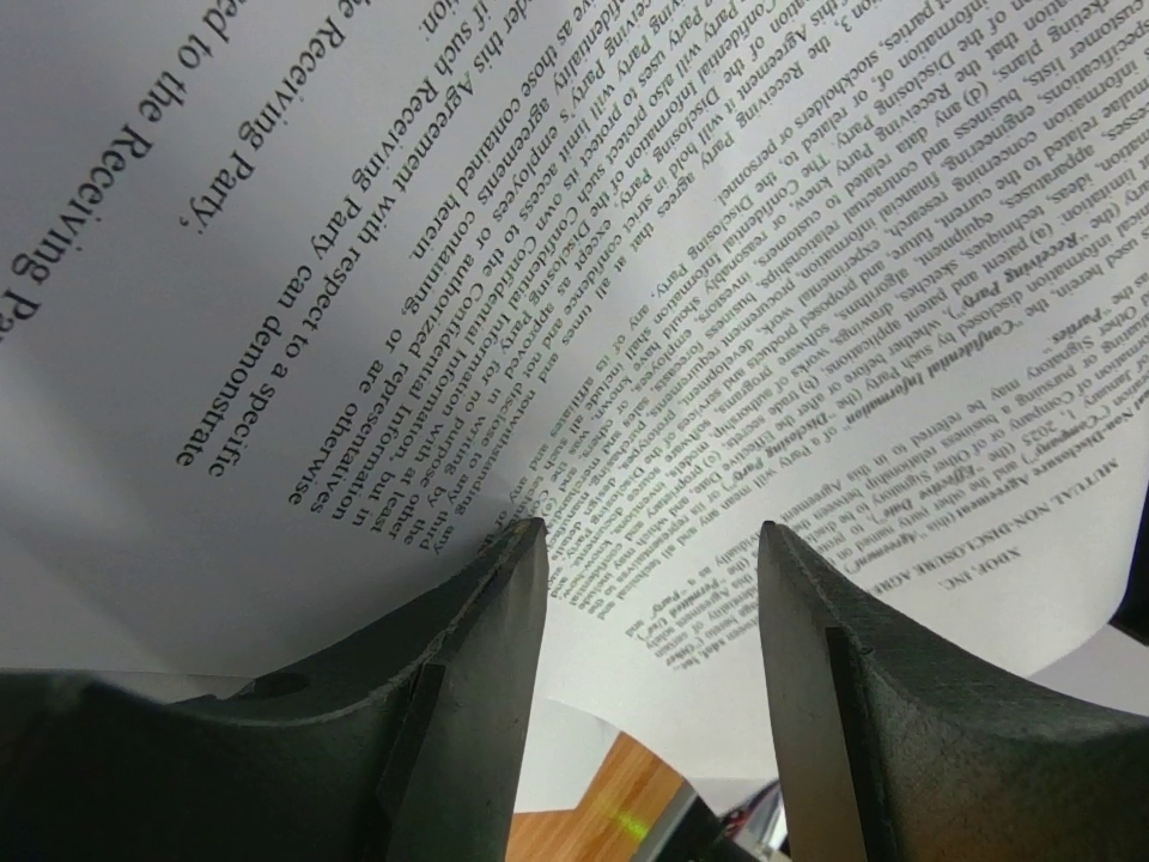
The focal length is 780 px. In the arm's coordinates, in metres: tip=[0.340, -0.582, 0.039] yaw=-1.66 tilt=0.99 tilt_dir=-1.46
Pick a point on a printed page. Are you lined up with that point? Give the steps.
Printed page: at (369, 277)
Where the gripper would land if it went straight down: (574, 499)
Gap right in the image ≈ -0.027 m
Gap up in the image ≈ 0.060 m
Image right, in the arm's axes = (cos(yaw), sin(yaw)) = (cos(-1.66), sin(-1.66)) = (-0.089, -0.996)
Image up, in the arm's axes = (-sin(yaw), cos(yaw)) = (0.996, -0.089)
Move = gap right × image right + gap up × image up = -0.027 × (-0.089, -0.996) + 0.060 × (0.996, -0.089) = (0.062, 0.022) m
New position = tip + move = (0.340, -0.582) + (0.062, 0.022) = (0.402, -0.560) m
Distance to move = √(0.062² + 0.022²) = 0.066 m
Lined up (within 0.02 m)? 0.066 ≥ 0.02, so no
